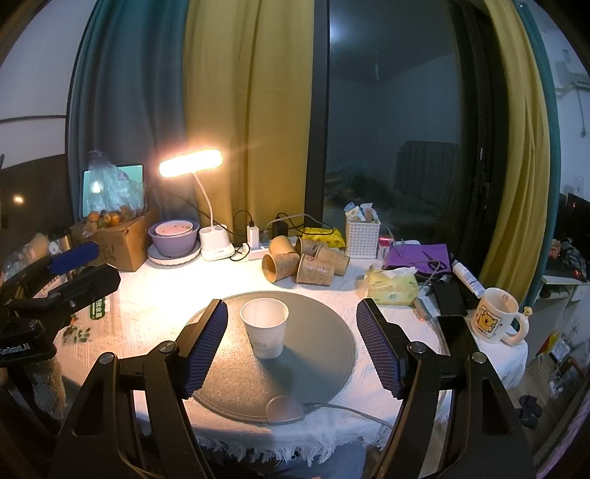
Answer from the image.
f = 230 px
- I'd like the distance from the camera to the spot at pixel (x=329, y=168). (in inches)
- Approx. 29.2 in
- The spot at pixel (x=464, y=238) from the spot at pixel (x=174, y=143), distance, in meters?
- Approx. 1.276 m
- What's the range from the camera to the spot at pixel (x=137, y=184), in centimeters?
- Approx. 59.2 cm
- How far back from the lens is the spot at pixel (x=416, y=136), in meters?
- Approx. 0.781 m
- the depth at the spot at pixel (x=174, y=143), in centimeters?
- Approx. 56.3 cm
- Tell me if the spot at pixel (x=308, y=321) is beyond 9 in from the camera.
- Yes
